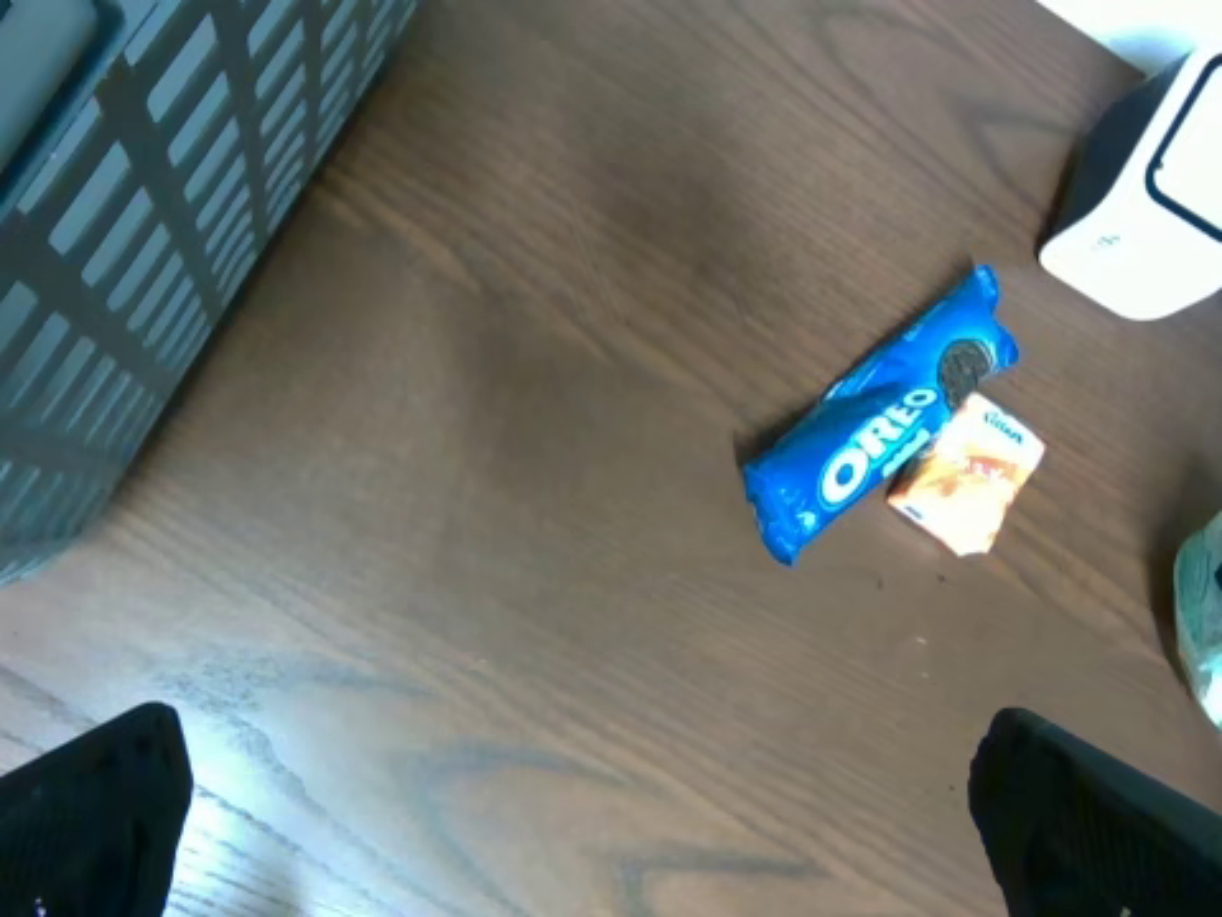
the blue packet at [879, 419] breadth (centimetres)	5.5
